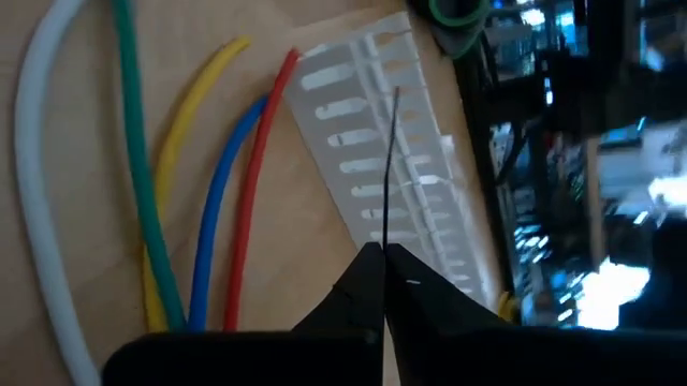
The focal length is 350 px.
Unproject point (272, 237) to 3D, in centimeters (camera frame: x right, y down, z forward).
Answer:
(-3.1, 1.8, 14.8)

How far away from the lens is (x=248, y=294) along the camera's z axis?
0.451 ft

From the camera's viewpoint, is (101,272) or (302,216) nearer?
(101,272)

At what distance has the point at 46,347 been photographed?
0.279 ft

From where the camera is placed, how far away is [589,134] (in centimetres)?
37.7

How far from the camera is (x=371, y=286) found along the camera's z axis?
0.237 ft

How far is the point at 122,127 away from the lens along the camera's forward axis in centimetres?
10.3

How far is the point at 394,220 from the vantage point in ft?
0.56

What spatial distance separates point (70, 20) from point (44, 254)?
0.06 m

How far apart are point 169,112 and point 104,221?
39mm

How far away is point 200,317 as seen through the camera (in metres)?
0.11

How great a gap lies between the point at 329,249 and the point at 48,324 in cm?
11.3

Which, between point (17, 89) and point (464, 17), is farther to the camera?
point (464, 17)

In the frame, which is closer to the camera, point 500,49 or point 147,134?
point 147,134

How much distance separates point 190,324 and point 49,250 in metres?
0.04

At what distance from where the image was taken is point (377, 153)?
154 mm

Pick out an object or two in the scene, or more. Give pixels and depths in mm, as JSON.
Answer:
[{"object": "thin dark strip", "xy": [386, 194], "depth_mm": 161}]

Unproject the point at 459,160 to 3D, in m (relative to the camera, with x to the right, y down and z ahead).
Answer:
(0.127, -0.038, 0.387)
